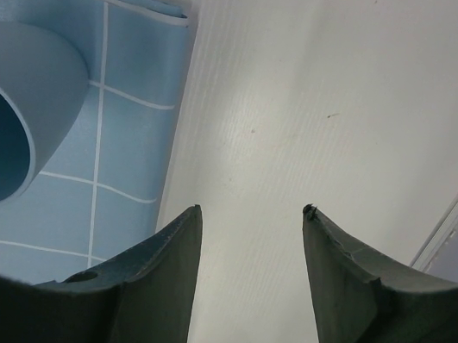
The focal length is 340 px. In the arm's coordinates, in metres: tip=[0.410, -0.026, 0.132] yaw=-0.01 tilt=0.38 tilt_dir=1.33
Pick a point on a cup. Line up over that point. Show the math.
Cup: pixel (33, 71)
Going straight down, the gripper lands at: (238, 116)
Offset right in the picture ≈ -0.096 m
Offset up in the picture ≈ 0.052 m
Picture right, in the arm's axes = (cos(yaw), sin(yaw)) = (cos(-0.01), sin(-0.01)) = (1.000, -0.010)
Picture up, in the arm's axes = (-sin(yaw), cos(yaw)) = (0.010, 1.000)
Move = offset right × picture right + offset up × picture up = -0.096 × (1.000, -0.010) + 0.052 × (0.010, 1.000) = (-0.095, 0.053) m
Goal = tip + move = (0.410, -0.026) + (-0.095, 0.053) = (0.315, 0.027) m
Length of the move = √((-0.095)² + 0.053²) = 0.109 m
Lined up before the move (within 0.02 m)? 0.109 ≥ 0.02, so no
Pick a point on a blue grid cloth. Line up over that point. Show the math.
Blue grid cloth: pixel (92, 205)
Going straight down, the gripper lands at: (238, 116)
Offset right in the picture ≈ -0.123 m
Offset up in the picture ≈ -0.075 m
Picture right, in the arm's axes = (cos(yaw), sin(yaw)) = (cos(-0.01), sin(-0.01)) = (1.000, -0.010)
Picture up, in the arm's axes = (-sin(yaw), cos(yaw)) = (0.010, 1.000)
Move = offset right × picture right + offset up × picture up = -0.123 × (1.000, -0.010) + (-0.075) × (0.010, 1.000) = (-0.124, -0.074) m
Goal = tip + move = (0.410, -0.026) + (-0.124, -0.074) = (0.286, -0.100) m
Length of the move = √((-0.124)² + (-0.074)²) = 0.144 m
Lined up before the move (within 0.02 m)? 0.144 ≥ 0.02, so no
